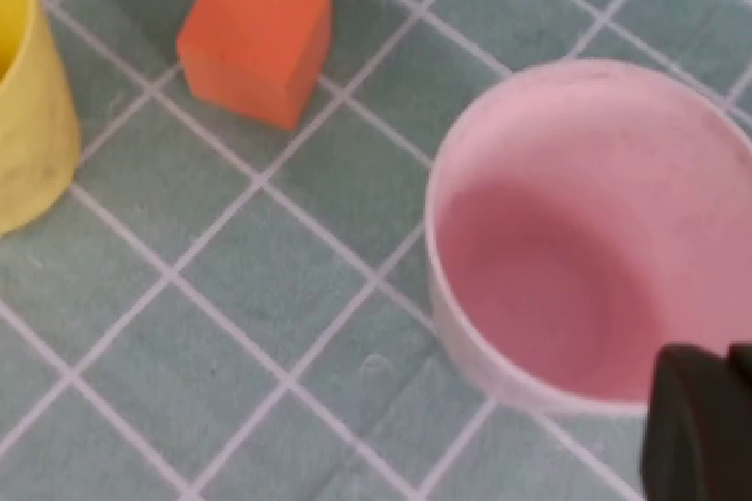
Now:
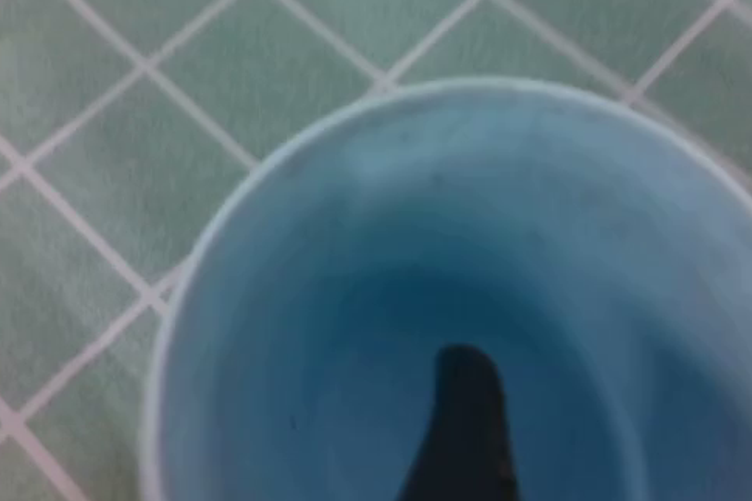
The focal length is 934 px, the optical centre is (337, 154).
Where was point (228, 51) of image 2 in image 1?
out of view
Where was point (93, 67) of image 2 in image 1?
out of view
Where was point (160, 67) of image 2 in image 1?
out of view
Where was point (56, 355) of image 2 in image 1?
out of view
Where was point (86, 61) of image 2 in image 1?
out of view
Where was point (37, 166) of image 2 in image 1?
out of view
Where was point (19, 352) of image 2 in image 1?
out of view
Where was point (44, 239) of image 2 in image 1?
out of view
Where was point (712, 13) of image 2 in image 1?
out of view
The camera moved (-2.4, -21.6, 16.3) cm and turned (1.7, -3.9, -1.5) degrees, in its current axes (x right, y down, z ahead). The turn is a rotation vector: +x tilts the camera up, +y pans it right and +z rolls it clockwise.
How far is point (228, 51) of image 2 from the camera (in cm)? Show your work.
Same point in image 1: out of view, so can't triangulate
Depth ≈ 27.5 cm
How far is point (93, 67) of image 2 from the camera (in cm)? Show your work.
Same point in image 1: out of view, so can't triangulate
Depth ≈ 27.3 cm
